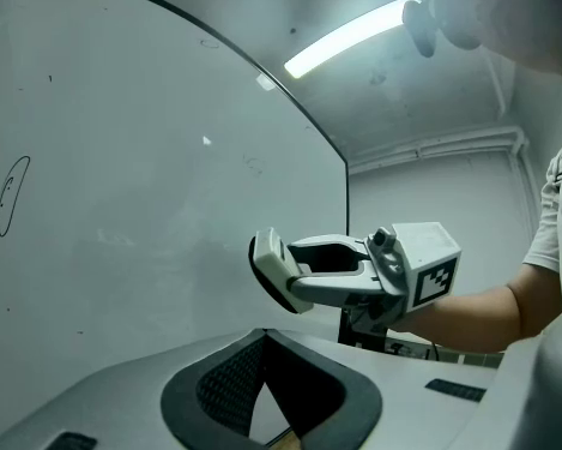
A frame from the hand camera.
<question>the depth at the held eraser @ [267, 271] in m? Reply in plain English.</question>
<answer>The scene depth at the held eraser @ [267, 271] is 0.169 metres.</answer>
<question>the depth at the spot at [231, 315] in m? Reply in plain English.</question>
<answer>The scene depth at the spot at [231, 315] is 0.246 metres.</answer>
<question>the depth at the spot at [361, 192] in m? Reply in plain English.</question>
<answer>The scene depth at the spot at [361, 192] is 2.692 metres.</answer>
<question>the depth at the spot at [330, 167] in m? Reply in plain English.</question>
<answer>The scene depth at the spot at [330, 167] is 0.575 metres.</answer>
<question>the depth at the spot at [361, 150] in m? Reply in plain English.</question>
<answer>The scene depth at the spot at [361, 150] is 2.538 metres.</answer>
